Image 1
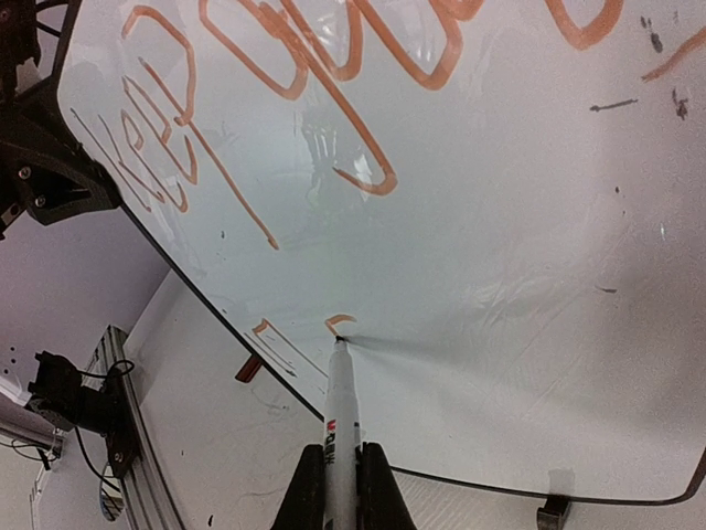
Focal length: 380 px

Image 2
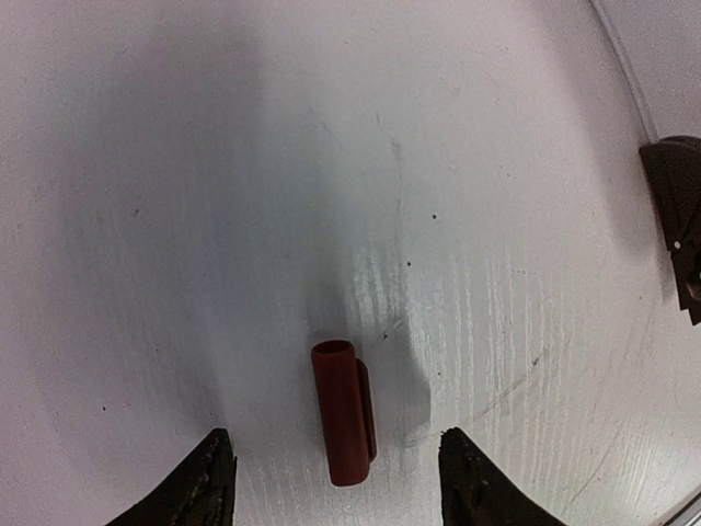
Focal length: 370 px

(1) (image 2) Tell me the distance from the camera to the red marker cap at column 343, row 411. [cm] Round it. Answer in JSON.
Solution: {"value_cm": 9}
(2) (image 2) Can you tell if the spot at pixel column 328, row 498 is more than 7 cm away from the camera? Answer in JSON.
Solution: {"value": true}
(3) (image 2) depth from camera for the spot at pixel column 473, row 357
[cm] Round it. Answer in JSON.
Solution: {"value_cm": 10}
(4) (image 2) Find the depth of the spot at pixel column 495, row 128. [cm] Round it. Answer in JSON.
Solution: {"value_cm": 10}
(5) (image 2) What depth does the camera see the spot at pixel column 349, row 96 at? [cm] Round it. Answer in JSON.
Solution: {"value_cm": 9}
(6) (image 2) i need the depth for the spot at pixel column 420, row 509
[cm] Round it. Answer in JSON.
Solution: {"value_cm": 11}
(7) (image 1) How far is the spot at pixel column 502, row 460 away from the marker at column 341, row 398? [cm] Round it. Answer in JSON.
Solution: {"value_cm": 11}
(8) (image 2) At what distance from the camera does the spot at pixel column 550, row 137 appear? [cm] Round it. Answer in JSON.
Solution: {"value_cm": 10}
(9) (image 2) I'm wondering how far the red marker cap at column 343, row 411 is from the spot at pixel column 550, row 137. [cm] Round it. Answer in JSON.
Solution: {"value_cm": 10}
